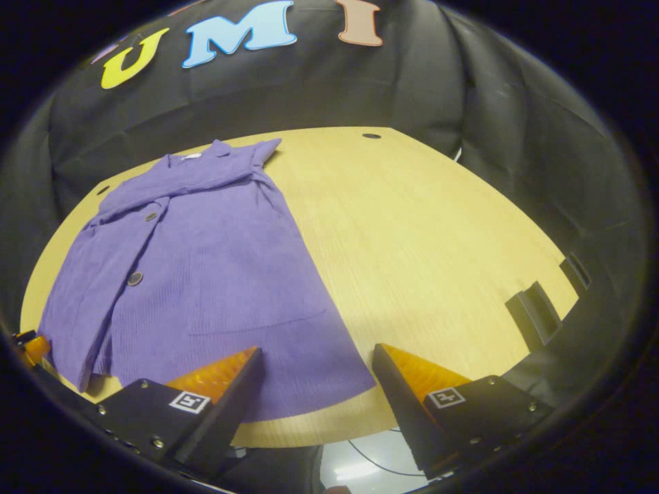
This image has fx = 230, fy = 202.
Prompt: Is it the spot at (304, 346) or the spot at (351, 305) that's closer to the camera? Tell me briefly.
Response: I'd say the spot at (304, 346).

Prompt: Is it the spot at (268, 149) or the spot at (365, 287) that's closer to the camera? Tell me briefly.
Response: I'd say the spot at (365, 287).

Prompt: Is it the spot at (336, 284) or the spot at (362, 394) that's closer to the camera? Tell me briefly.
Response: I'd say the spot at (362, 394).

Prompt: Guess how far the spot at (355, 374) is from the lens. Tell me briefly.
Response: I'd estimate 13.4cm.

